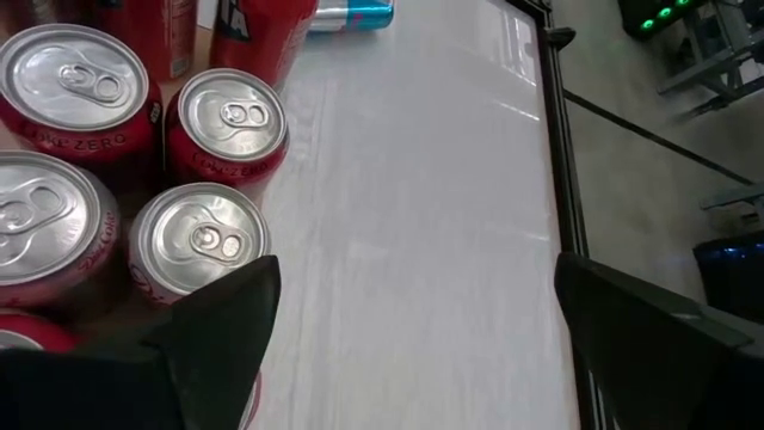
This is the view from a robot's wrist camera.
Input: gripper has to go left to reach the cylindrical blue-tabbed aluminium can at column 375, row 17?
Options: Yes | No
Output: Yes
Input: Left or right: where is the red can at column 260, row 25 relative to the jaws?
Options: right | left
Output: left
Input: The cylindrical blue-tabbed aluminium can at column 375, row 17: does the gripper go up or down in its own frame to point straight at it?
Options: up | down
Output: up
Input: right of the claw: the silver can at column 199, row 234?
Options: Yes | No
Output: No
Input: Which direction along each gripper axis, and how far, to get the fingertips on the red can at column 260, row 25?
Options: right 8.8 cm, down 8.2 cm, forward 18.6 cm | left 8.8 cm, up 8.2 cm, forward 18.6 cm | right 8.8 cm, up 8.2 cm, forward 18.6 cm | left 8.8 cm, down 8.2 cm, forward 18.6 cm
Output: left 8.8 cm, up 8.2 cm, forward 18.6 cm
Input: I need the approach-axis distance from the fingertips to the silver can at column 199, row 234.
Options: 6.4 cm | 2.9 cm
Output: 6.4 cm
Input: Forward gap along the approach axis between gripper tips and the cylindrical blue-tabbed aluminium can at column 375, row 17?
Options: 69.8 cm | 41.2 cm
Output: 41.2 cm
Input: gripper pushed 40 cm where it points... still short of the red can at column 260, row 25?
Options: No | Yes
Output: No
